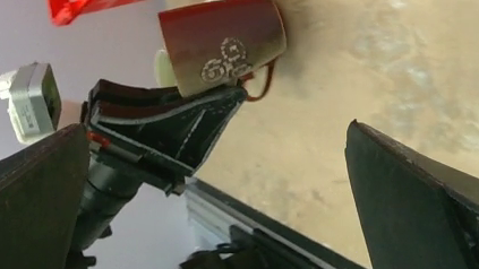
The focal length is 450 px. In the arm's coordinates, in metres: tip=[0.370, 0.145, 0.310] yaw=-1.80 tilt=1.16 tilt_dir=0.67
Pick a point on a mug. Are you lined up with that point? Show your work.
Mug: pixel (227, 37)
Spot straight below the gripper: right of the picture
Gap right in the picture ≈ -0.144 m
Gap up in the picture ≈ 0.001 m
Picture right, in the arm's axes = (cos(yaw), sin(yaw)) = (cos(-1.80), sin(-1.80)) = (-0.227, -0.974)
Picture up, in the arm's axes = (-sin(yaw), cos(yaw)) = (0.974, -0.227)
Move = gap right × picture right + gap up × picture up = -0.144 × (-0.227, -0.974) + 0.001 × (0.974, -0.227) = (0.034, 0.140) m
Target = tip + move = (0.370, 0.145) + (0.034, 0.140) = (0.404, 0.285) m
Length of the move = √(0.034² + 0.140²) = 0.144 m
Lined up (within 0.02 m)? 0.144 ≥ 0.02, so no
